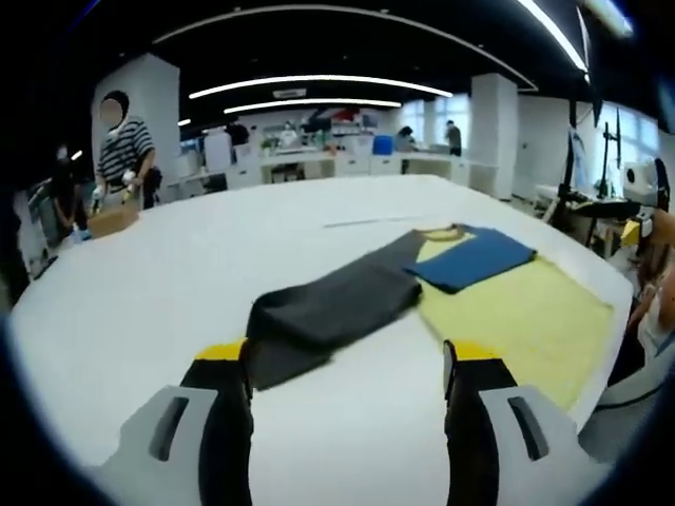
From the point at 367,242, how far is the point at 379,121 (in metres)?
6.212

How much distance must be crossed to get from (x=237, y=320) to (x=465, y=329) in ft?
0.911

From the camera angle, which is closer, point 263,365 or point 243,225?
point 263,365

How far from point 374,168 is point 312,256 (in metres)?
2.252

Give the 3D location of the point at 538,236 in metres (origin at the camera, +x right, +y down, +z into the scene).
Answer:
(0.534, -0.030, 0.453)

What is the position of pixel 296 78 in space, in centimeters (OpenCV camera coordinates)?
(-108.1, -366.0, 374.0)

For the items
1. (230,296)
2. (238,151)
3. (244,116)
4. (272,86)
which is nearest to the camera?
(230,296)

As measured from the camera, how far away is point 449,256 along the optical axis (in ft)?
1.201

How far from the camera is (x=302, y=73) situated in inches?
142.60

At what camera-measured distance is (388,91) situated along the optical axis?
16.935 ft

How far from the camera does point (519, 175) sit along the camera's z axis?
3.574 metres

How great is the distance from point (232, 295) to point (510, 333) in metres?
0.379

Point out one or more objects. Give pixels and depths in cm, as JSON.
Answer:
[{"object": "white tabletop", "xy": [158, 274], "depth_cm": 32.8}, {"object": "garment", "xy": [527, 316], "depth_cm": 22.3}, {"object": "grey sleeve", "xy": [327, 316], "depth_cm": 25.2}]

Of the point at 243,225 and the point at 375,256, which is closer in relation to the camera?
the point at 375,256

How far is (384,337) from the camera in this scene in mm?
228

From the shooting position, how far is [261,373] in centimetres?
17.8

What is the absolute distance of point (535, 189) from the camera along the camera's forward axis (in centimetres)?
326.7

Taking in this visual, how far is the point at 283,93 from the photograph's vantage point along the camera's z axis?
4.950 metres
